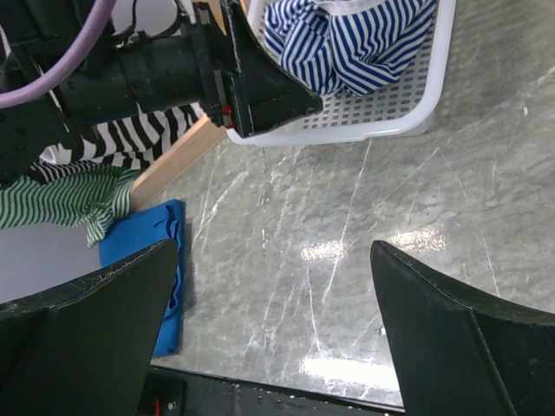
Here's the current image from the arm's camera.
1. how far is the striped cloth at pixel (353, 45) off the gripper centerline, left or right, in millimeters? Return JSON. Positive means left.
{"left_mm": -81}
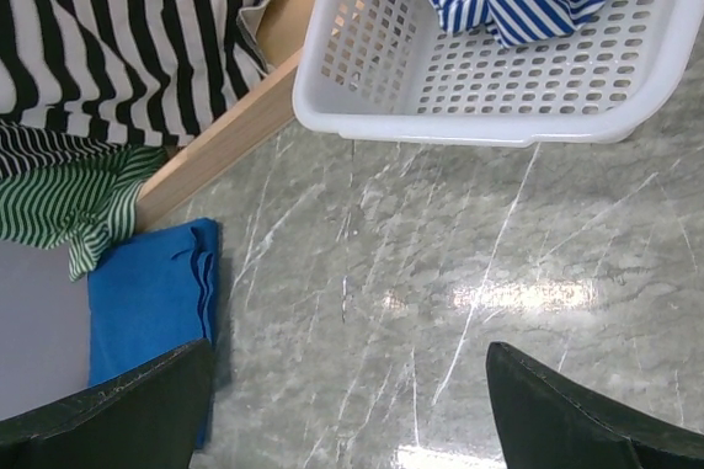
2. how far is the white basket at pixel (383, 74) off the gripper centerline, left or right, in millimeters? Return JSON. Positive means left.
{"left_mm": -19}
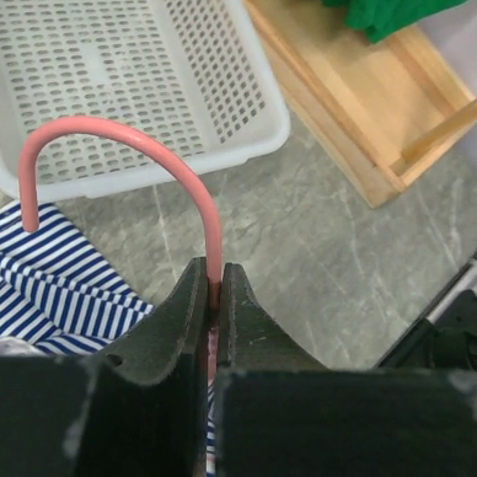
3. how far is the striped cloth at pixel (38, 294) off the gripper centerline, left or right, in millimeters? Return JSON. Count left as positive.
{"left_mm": 167}
